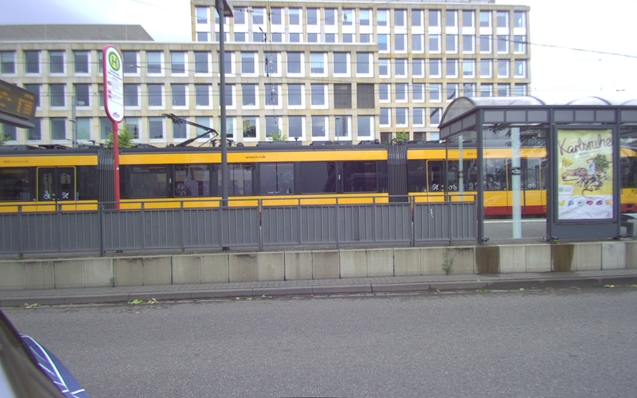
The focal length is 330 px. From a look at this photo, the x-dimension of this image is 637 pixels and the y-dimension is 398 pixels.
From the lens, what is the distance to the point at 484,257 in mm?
6110

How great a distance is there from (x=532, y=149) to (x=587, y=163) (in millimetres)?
9202

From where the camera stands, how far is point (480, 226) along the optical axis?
6.23 metres

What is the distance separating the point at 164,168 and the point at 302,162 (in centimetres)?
575

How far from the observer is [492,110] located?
6226 mm

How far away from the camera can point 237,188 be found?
15.9 meters

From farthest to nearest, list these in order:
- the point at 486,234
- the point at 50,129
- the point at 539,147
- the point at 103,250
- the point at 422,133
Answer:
the point at 422,133, the point at 50,129, the point at 539,147, the point at 486,234, the point at 103,250

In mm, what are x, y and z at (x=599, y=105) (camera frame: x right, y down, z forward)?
(5482, -1718, 6345)

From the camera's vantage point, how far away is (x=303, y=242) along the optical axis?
19.8 ft

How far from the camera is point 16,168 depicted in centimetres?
1348

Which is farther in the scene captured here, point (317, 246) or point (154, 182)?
point (154, 182)

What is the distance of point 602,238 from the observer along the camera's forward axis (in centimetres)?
650

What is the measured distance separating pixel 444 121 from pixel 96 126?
41.6 metres

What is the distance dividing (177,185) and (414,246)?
10867 millimetres

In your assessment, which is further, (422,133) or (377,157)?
(422,133)

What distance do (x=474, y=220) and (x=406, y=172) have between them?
328 inches

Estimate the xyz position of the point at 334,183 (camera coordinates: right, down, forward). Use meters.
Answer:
(0.88, -0.58, 13.99)

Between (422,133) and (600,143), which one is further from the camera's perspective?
(422,133)

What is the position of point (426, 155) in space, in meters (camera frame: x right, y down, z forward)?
(4.83, -1.76, 14.20)

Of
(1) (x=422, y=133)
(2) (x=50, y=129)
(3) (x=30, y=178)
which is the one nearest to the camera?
(3) (x=30, y=178)

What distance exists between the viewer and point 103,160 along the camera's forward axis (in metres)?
13.8

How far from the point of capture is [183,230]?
19.5ft

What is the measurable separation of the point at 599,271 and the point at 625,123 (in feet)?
9.09
